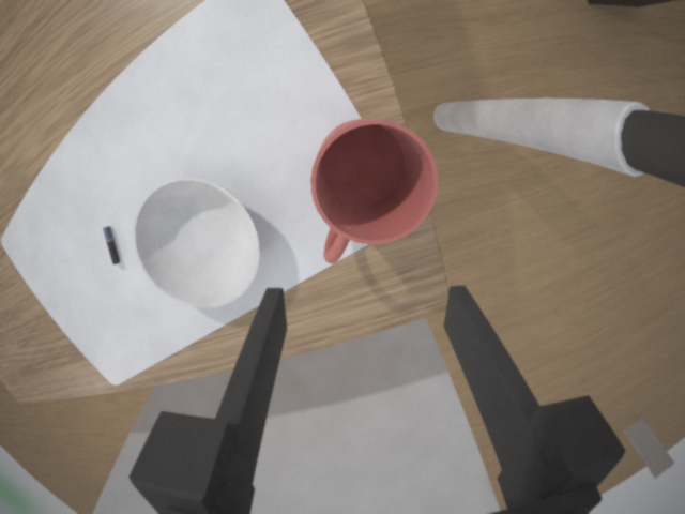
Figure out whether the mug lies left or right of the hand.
right
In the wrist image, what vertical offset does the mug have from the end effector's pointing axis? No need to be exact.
up: 2 cm
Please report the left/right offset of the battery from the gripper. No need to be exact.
left: 27 cm
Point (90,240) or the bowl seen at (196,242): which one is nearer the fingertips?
the bowl
